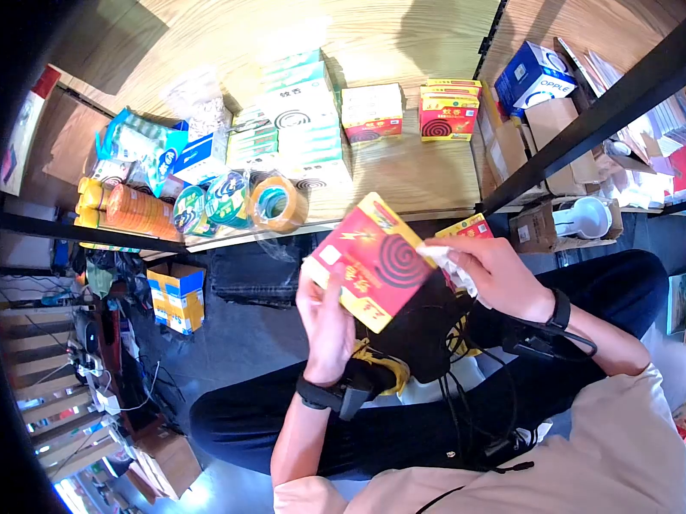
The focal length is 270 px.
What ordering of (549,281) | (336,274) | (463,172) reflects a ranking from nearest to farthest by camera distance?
(336,274) → (549,281) → (463,172)

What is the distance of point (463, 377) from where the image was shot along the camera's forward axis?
581mm

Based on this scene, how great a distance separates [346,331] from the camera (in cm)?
32.9

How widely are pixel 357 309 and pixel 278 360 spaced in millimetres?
593

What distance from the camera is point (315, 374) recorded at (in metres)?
0.30

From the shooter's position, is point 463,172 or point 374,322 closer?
point 374,322

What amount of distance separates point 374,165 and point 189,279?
0.68 meters

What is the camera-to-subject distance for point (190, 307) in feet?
2.57

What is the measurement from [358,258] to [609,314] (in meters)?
0.38

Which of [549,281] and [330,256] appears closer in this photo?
[330,256]

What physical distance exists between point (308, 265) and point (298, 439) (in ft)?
0.80

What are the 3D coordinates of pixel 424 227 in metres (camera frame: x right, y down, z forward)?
(0.206, -0.076, 0.648)

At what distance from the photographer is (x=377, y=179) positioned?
2.097 ft

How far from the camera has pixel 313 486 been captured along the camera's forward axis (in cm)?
27.7

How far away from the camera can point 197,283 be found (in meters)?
0.81

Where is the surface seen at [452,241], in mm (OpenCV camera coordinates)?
(127, -19, 290)

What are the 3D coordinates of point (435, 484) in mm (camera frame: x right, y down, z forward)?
(123, 356, 278)

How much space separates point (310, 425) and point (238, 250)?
0.65 meters

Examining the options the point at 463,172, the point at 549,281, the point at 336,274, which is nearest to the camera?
the point at 336,274

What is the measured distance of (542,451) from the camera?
202 millimetres

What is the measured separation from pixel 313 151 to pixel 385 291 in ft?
1.13

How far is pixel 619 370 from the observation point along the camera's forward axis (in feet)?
0.57
